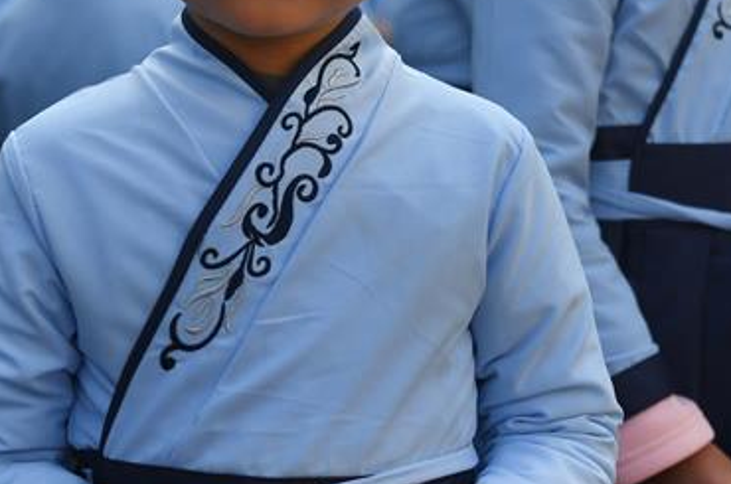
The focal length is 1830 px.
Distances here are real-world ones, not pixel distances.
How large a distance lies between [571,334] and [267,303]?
278 mm

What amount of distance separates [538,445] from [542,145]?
0.50 m

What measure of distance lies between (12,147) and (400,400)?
1.26 ft

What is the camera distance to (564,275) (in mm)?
1573

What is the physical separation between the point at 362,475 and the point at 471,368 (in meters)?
0.15

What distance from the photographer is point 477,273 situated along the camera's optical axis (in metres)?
1.53

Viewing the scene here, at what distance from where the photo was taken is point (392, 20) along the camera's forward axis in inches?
108

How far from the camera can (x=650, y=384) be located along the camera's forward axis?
6.39 ft

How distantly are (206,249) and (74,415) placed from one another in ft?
0.62

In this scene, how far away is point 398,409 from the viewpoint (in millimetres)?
1494

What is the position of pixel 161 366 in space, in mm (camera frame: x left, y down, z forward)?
(164, 100, 1475)

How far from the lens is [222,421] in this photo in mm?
1458

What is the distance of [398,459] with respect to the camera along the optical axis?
4.91ft

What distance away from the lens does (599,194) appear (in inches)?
81.6

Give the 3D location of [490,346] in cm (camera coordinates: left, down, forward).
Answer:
(-11, 9, 157)

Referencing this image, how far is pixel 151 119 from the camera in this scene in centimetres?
153

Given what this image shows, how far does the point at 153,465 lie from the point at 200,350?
0.33 ft

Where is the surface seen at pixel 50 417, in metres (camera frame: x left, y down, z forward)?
(0.26, 0.14, 1.52)
